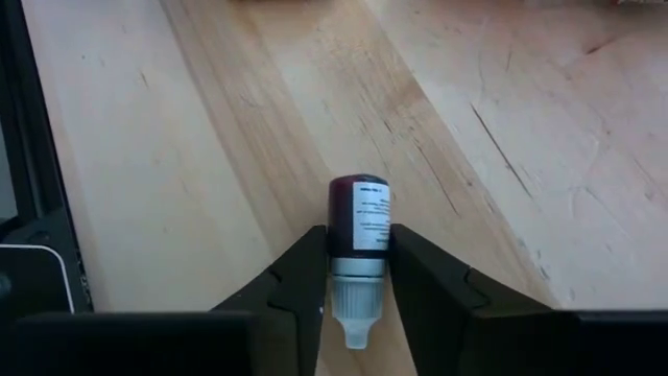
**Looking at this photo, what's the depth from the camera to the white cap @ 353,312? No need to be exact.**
Around 0.10m.

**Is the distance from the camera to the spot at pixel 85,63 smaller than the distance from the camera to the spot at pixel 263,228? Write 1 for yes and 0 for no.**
0

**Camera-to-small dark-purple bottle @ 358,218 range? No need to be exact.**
Around 0.10m.

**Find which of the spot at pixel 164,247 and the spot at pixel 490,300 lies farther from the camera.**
The spot at pixel 164,247.

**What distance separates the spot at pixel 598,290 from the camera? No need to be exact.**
Around 0.10m.

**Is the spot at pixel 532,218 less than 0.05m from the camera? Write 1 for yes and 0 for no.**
0

